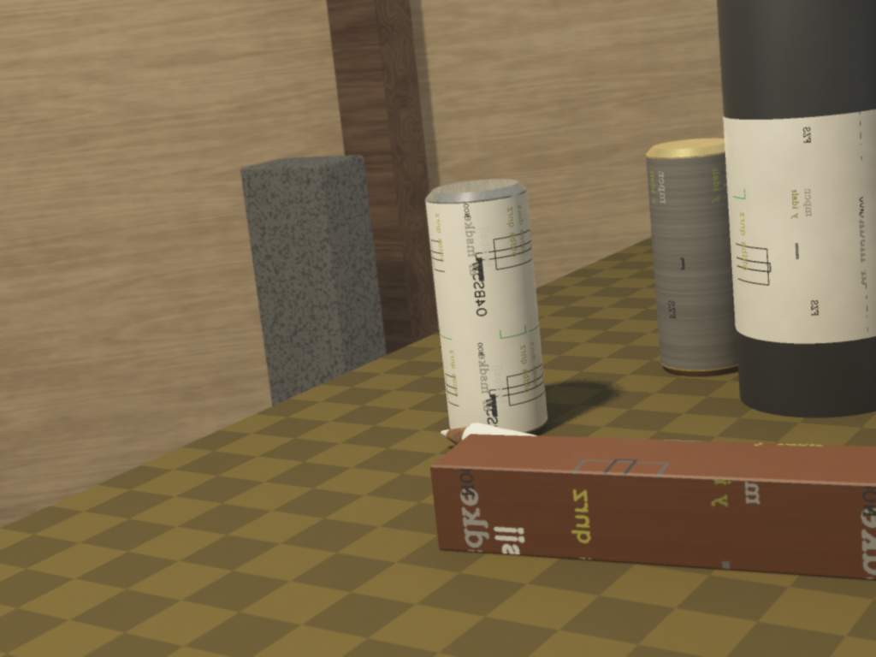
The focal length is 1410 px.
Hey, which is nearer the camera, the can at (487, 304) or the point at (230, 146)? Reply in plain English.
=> Out of the can at (487, 304) and the point at (230, 146), closest to the camera is the can at (487, 304).
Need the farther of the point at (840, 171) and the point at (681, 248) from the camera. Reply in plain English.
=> Between the point at (681, 248) and the point at (840, 171), the one that lies farther from the camera is the point at (681, 248).
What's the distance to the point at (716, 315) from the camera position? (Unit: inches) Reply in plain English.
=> In this image, the depth of the point at (716, 315) is roughly 32 inches.
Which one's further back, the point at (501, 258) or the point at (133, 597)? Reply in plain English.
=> In terms of distance to the camera, between the point at (501, 258) and the point at (133, 597) the larger belongs to the point at (501, 258).
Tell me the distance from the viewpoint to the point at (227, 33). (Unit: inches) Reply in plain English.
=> The point at (227, 33) appears at a camera distance of 123 inches.
